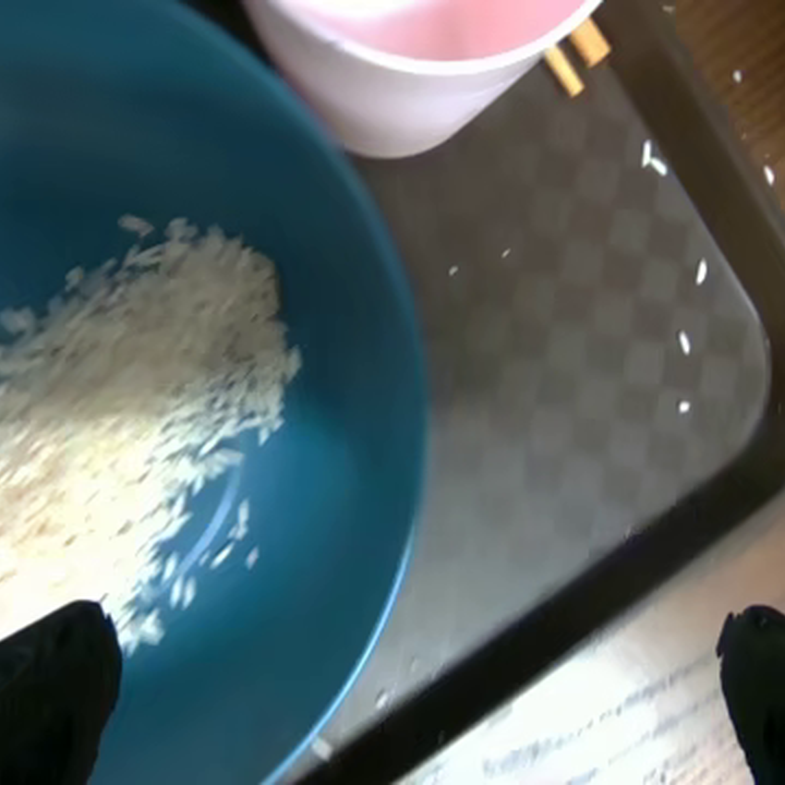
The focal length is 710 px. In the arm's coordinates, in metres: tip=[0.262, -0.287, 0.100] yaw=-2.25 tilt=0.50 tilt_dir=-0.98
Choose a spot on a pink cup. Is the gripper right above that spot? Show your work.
Pink cup: at (397, 66)
Spot straight below the gripper: (368, 551)
Error right in the image ≈ 0.000 m
Error up in the image ≈ 0.087 m
Image right, in the arm's axes = (cos(yaw), sin(yaw)) = (cos(-2.25), sin(-2.25)) = (-0.628, -0.778)
Image up, in the arm's axes = (-sin(yaw), cos(yaw)) = (0.778, -0.628)
Move = error right × image right + error up × image up = 0.000 × (-0.628, -0.778) + 0.087 × (0.778, -0.628) = (0.068, -0.055) m
Target = tip + move = (0.262, -0.287) + (0.068, -0.055) = (0.330, -0.342) m
Length of the move = √(0.068² + (-0.055)²) = 0.087 m
Lined up (within 0.02 m)? 0.087 ≥ 0.02, so no
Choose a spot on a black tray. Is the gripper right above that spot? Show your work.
Black tray: at (624, 435)
Spot straight below the gripper: (368, 551)
Error right in the image ≈ 0.079 m
Error up in the image ≈ 0.024 m
Image right, in the arm's axes = (cos(yaw), sin(yaw)) = (cos(-2.25), sin(-2.25)) = (-0.628, -0.778)
Image up, in the arm's axes = (-sin(yaw), cos(yaw)) = (0.778, -0.628)
Move = error right × image right + error up × image up = 0.079 × (-0.628, -0.778) + 0.024 × (0.778, -0.628) = (-0.031, -0.077) m
Target = tip + move = (0.262, -0.287) + (-0.031, -0.077) = (0.231, -0.364) m
Length of the move = √((-0.031)² + (-0.077)²) = 0.083 m
Lined up (within 0.02 m)? 0.083 ≥ 0.02, so no
